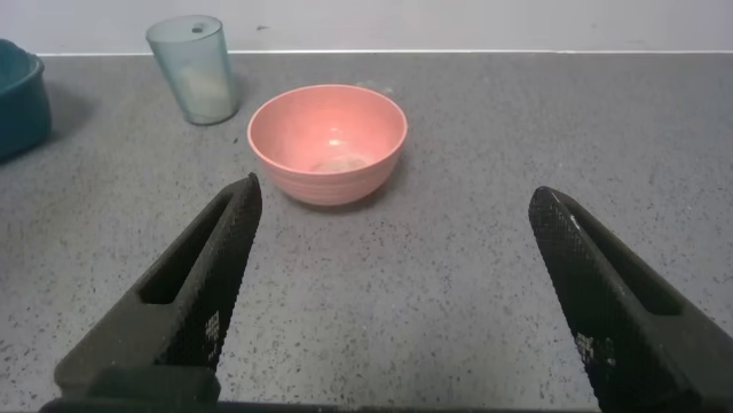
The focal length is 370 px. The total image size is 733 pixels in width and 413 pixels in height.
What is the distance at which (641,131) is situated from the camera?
46.7 centimetres

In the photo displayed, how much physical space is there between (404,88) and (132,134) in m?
0.370

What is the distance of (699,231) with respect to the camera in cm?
35.1

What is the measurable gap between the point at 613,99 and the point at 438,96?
24.9 cm

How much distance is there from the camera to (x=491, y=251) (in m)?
0.334

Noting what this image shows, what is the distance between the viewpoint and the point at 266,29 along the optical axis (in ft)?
1.996

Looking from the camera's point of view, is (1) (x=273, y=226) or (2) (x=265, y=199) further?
(2) (x=265, y=199)

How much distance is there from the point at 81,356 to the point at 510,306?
290 mm

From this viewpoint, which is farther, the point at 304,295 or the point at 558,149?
the point at 558,149

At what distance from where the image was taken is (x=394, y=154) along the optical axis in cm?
32.0

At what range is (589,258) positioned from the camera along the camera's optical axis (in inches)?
3.44

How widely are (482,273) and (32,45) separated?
79.9 cm

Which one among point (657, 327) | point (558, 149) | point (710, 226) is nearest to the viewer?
point (657, 327)

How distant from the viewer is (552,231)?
105 mm

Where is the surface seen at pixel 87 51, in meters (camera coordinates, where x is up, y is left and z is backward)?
(0.272, 0.472, -0.628)

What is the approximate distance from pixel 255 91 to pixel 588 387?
51.6 centimetres

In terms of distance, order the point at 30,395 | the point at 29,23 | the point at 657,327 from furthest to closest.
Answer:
the point at 29,23, the point at 30,395, the point at 657,327

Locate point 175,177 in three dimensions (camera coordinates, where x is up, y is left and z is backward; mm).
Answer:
(37, 207, -408)

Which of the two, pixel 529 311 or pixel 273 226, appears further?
pixel 273 226

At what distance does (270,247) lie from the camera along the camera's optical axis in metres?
0.338

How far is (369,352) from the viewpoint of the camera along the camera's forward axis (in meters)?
0.270

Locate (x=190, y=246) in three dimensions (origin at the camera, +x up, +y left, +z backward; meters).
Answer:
(-0.008, 0.040, -0.086)

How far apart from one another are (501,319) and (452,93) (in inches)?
13.93
